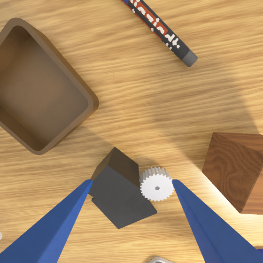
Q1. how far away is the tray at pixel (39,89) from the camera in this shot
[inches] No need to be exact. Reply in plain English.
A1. Relative to the camera, the tray at pixel (39,89) sits at a depth of 5 in.

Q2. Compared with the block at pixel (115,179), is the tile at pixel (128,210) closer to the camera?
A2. No.

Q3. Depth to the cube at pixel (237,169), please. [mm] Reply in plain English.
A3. From the viewpoint of this photo, the cube at pixel (237,169) is 110 mm away.

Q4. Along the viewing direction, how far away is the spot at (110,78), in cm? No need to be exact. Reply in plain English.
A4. Relative to the camera, the spot at (110,78) sits at a depth of 13 cm.

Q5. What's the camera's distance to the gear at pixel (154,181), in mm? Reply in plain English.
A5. The gear at pixel (154,181) has a depth from the camera of 153 mm.

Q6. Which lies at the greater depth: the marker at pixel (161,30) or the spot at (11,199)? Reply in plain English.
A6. Between the marker at pixel (161,30) and the spot at (11,199), the more distant from the lens is the spot at (11,199).

